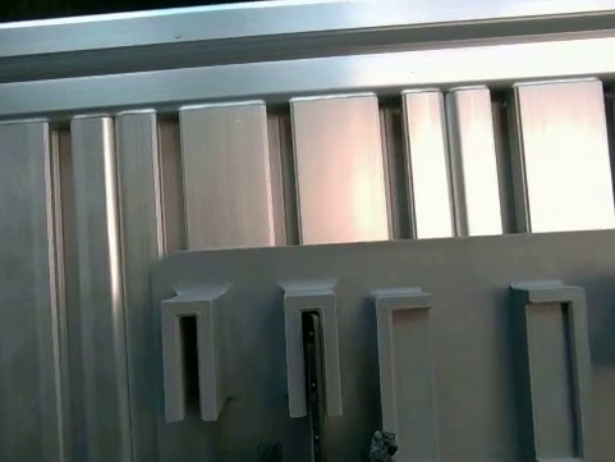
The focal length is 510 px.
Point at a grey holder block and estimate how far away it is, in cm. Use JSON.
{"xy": [551, 307], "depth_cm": 16.0}
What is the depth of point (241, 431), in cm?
17.0
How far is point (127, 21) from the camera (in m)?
0.180
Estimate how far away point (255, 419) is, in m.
0.170
